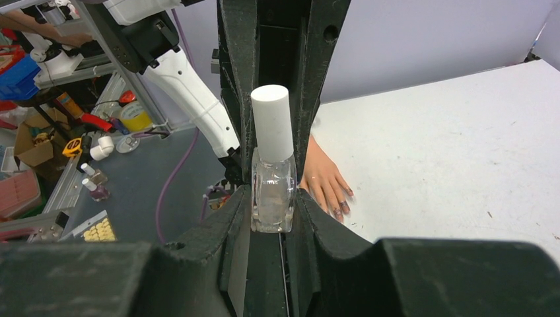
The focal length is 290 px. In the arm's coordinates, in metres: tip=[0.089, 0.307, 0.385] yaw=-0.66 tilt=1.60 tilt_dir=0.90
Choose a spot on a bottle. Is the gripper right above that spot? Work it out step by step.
Bottle: pixel (273, 166)
Spot straight below the gripper: (272, 193)
Gap right in the picture: about 0.004 m
Gap up in the picture: about 0.002 m
Picture right, in the arm's axes = (cos(yaw), sin(yaw)) = (cos(-0.66), sin(-0.66)) = (0.790, -0.613)
Picture up, in the arm's axes = (-sin(yaw), cos(yaw)) = (0.613, 0.790)
Move = gap right * picture right + gap up * picture up = 0.004 * (0.790, -0.613) + 0.002 * (0.613, 0.790) = (0.004, -0.001) m
New position = tip + move = (0.089, 0.307) + (0.004, -0.001) = (0.093, 0.306) m
Distance to move = sqrt(0.004^2 + (-0.001)^2) = 0.004 m
Lined up (within 0.02 m)? 0.004 < 0.02, so yes
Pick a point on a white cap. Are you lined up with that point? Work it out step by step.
White cap: pixel (271, 95)
Spot straight below the gripper: (272, 193)
Gap right in the picture: about 0.009 m
Gap up in the picture: about 0.018 m
Picture right, in the arm's axes = (cos(yaw), sin(yaw)) = (cos(-0.66), sin(-0.66)) = (0.790, -0.613)
Picture up, in the arm's axes = (-sin(yaw), cos(yaw)) = (0.613, 0.790)
Move = gap right * picture right + gap up * picture up = 0.009 * (0.790, -0.613) + 0.018 * (0.613, 0.790) = (0.018, 0.009) m
New position = tip + move = (0.089, 0.307) + (0.018, 0.009) = (0.107, 0.316) m
Distance to move = sqrt(0.018^2 + 0.009^2) = 0.02012 m
Lined up (within 0.02 m)? 0.02012 >= 0.02, so no
